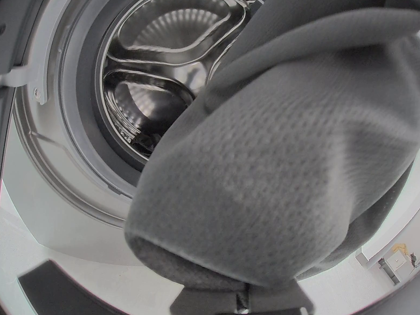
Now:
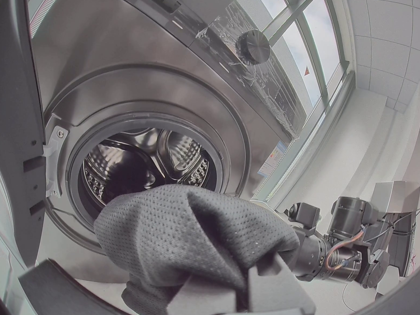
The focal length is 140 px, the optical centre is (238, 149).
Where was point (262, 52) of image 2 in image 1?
out of view
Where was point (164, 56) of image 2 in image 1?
out of view
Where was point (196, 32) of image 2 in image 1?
out of view
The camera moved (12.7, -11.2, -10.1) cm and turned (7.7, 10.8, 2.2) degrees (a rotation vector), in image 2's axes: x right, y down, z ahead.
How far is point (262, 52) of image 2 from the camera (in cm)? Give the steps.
Same point in image 1: out of view, so can't triangulate
Depth by eye ≈ 20.5 cm
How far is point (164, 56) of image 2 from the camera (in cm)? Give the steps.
Same point in image 1: out of view, so can't triangulate
Depth by eye ≈ 14.7 cm
